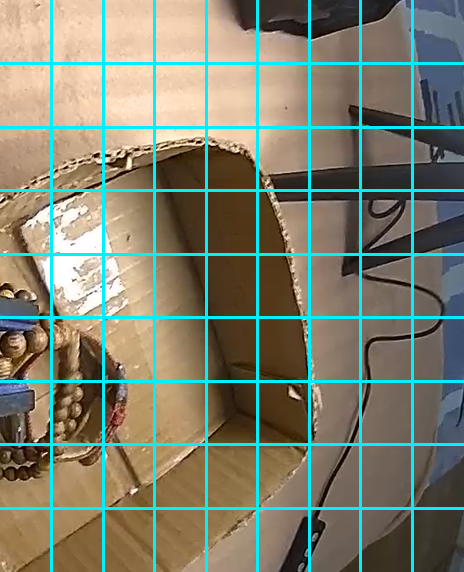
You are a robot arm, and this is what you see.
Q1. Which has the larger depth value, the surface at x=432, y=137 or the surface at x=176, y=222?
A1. the surface at x=432, y=137

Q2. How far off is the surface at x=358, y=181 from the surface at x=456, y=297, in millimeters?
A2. about 336 millimetres

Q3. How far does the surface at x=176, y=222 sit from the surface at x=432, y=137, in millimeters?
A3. about 179 millimetres

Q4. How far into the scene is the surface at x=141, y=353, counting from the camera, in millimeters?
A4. about 249 millimetres

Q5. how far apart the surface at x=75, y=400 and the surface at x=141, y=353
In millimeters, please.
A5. about 61 millimetres

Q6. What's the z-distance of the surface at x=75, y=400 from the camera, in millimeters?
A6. about 191 millimetres

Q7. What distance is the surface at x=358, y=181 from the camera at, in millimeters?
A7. about 272 millimetres

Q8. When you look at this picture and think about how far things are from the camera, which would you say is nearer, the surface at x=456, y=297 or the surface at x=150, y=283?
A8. the surface at x=150, y=283

